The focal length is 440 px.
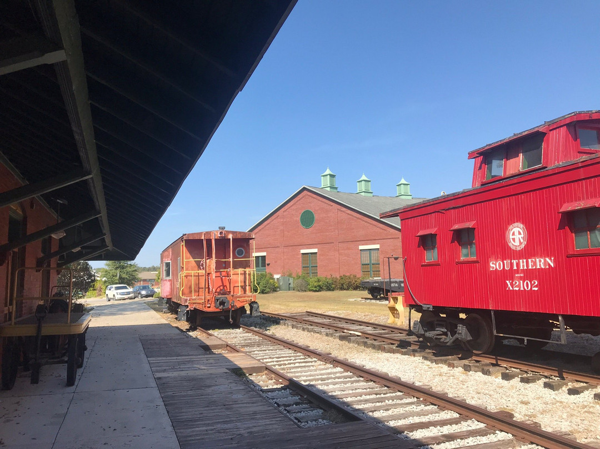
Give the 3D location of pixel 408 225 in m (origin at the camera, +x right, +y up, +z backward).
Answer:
(2.94, -0.02, -12.09)

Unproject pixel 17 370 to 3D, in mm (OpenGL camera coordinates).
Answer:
(-4805, -2481, -7566)

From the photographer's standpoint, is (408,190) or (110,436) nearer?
(110,436)

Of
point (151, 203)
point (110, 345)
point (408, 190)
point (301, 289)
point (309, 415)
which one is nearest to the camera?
point (309, 415)

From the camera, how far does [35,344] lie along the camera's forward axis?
7301 millimetres

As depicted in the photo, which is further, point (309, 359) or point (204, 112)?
point (309, 359)

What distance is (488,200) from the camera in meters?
9.33

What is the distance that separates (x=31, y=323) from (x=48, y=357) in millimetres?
880

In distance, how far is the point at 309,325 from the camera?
15.8 meters

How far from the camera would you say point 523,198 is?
8484 millimetres

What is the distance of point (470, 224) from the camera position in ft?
31.7

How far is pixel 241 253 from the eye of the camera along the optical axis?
16.3 meters

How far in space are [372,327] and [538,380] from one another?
7.26 meters

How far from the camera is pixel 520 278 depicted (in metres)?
8.48

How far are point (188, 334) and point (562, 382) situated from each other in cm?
1058

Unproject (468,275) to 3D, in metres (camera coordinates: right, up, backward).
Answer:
(3.71, -1.12, -9.80)

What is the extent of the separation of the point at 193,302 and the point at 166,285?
712 centimetres

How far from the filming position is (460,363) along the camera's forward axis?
9141 millimetres

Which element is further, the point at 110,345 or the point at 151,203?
the point at 110,345

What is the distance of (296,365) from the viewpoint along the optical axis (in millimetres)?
9352

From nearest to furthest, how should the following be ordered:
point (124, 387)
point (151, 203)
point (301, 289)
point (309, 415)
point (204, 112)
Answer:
point (204, 112), point (309, 415), point (124, 387), point (151, 203), point (301, 289)

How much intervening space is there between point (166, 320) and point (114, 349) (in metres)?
9.02

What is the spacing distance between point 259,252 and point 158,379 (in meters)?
36.1
